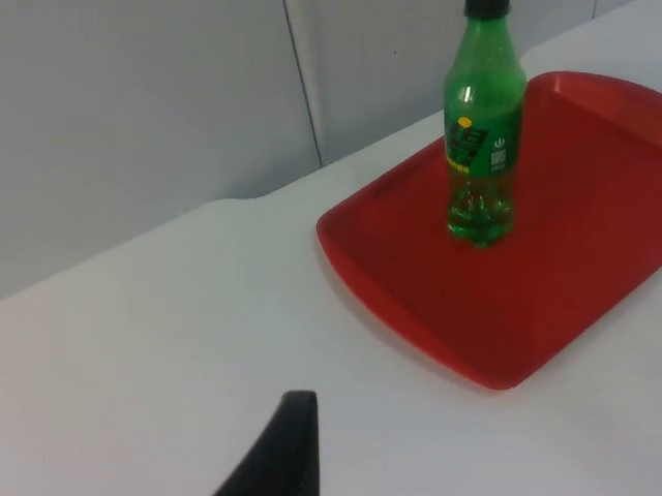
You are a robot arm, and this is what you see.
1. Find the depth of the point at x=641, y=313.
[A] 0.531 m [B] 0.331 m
A
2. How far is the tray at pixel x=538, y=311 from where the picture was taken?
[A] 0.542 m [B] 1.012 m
A
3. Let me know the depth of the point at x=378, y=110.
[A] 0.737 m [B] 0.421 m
A
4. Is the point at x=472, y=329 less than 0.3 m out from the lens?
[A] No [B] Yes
A
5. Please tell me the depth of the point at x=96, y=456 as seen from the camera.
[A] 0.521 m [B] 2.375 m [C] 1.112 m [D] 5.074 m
A
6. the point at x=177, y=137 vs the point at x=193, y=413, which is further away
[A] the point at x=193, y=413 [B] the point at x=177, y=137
B
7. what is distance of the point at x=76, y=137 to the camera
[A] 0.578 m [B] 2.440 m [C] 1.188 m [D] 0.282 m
A
